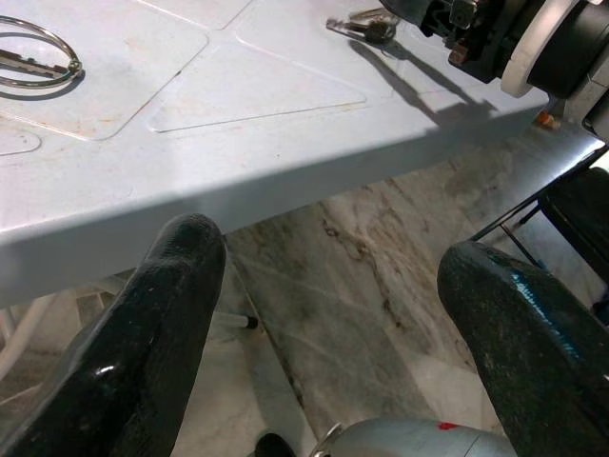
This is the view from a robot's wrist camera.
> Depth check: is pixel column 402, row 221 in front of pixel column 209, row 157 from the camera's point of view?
nope
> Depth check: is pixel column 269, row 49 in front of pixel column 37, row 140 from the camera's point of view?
nope
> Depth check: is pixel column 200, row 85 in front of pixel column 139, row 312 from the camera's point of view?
nope
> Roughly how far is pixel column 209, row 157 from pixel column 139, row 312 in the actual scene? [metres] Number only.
0.113
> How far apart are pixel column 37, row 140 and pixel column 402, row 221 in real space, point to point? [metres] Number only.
1.222
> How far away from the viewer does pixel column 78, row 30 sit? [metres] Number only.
0.180
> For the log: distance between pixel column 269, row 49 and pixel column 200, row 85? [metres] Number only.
0.062
